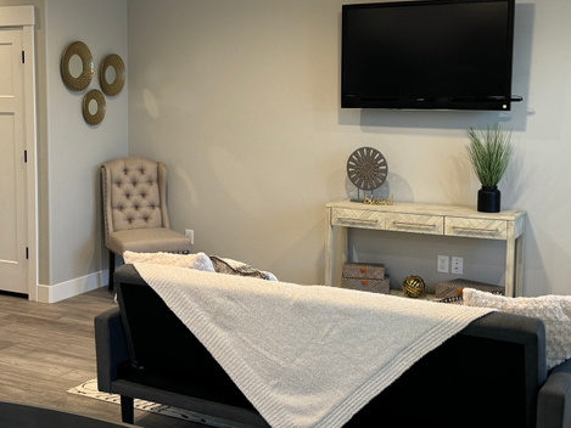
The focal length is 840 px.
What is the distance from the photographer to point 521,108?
564cm

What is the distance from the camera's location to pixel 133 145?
6.92 metres

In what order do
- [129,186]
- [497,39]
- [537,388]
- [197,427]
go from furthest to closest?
[129,186]
[497,39]
[197,427]
[537,388]

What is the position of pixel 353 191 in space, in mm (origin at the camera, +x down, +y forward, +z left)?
(-166, 6147, -476)

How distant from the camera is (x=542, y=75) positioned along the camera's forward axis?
18.3 feet

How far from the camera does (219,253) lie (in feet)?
22.0

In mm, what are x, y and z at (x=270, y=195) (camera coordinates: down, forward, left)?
(-147, 6458, 123)

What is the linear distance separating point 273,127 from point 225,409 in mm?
3243

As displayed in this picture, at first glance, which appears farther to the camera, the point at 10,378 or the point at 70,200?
the point at 70,200

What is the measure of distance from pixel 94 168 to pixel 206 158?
35.3 inches

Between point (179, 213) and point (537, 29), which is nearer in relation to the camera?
point (537, 29)

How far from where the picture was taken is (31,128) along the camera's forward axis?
5.97 m

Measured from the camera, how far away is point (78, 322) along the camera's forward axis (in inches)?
222

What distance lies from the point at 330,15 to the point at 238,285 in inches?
130

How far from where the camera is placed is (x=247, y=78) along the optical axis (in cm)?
643

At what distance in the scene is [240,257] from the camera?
661 cm

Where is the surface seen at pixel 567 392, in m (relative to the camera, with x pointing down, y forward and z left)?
(0.59, 2.97, -0.93)

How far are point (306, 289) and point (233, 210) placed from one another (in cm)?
337

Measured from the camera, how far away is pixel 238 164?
655 cm

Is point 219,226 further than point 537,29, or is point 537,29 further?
point 219,226

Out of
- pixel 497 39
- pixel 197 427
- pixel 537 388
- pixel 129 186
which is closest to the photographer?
pixel 537 388

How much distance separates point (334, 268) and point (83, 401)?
235 cm

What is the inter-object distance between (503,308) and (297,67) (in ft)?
11.8
